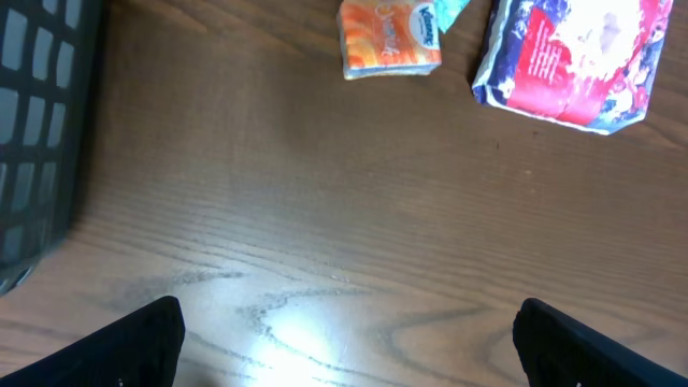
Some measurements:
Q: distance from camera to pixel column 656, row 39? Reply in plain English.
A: Close to 10.4 in.
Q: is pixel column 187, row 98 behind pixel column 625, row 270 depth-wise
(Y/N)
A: N.
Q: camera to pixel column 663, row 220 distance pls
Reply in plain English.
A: 13.7 in, roughly.
